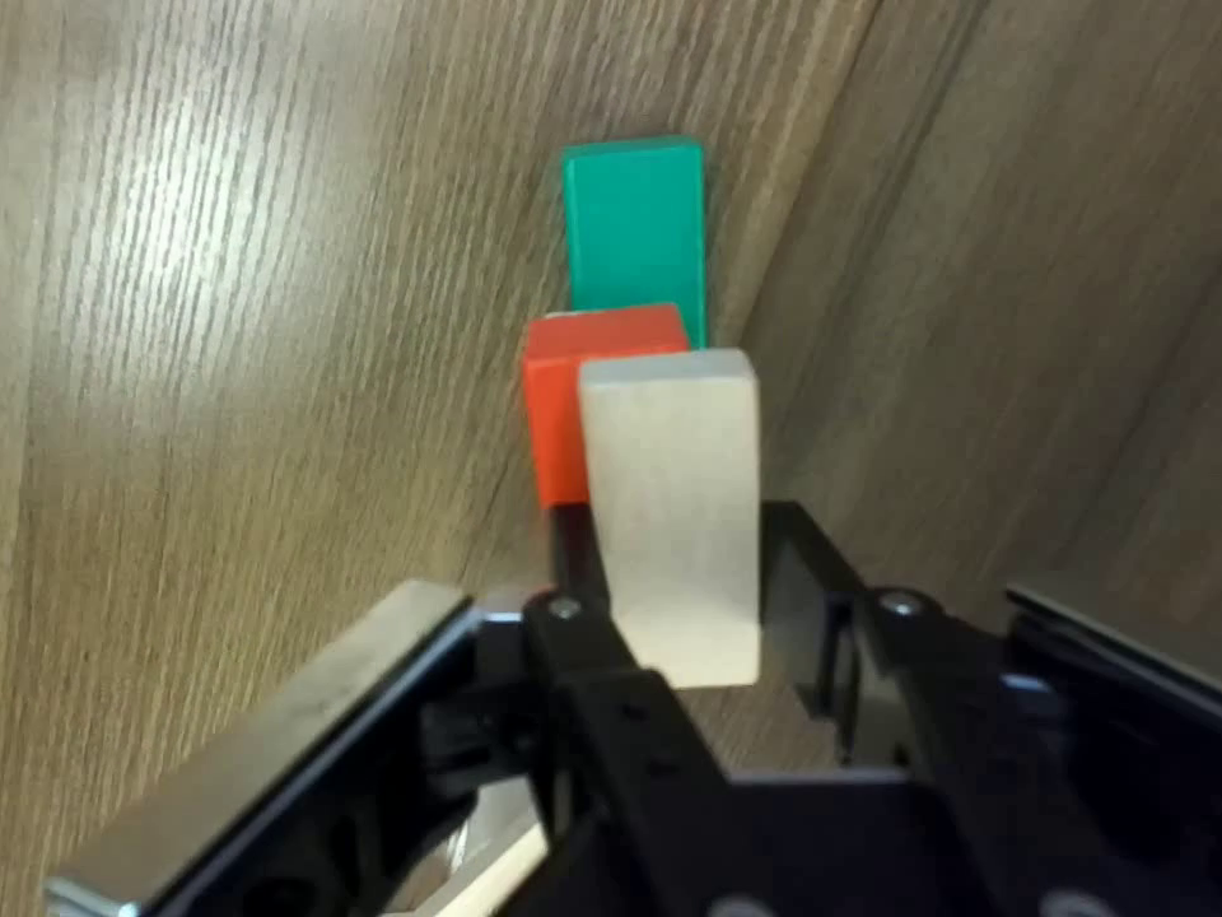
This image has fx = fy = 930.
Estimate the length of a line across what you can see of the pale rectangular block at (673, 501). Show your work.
True span ~ 6.3 cm
Opposite edges: (666, 354), (683, 687)
Span in pixels = sqrt((683 - 666)**2 + (687 - 354)**2) = 333 px
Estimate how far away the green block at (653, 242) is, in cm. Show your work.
True span ~ 3.0 cm
Opposite edges: (568, 244), (703, 242)
Span in pixels = sqrt((703 - 568)**2 + (244 - 242)**2) = 135 px
Depth = focal length * true span / span in pixels = 930 * 3.0 / 135 = 20.7 cm
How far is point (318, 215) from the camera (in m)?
0.234
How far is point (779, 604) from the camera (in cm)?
15.8
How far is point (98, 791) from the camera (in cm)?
31.3
